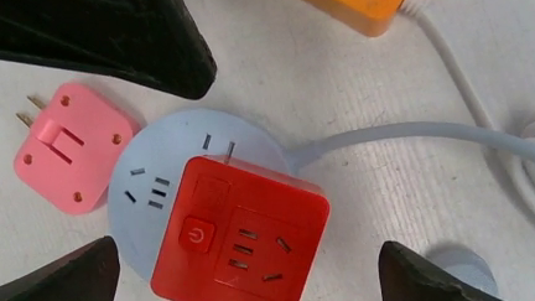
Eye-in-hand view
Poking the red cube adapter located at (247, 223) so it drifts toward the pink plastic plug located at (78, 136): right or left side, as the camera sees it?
right

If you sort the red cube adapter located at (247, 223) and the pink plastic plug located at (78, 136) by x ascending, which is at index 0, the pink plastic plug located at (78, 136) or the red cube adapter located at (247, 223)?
the pink plastic plug

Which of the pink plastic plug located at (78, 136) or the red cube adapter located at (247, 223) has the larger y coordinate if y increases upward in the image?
the pink plastic plug

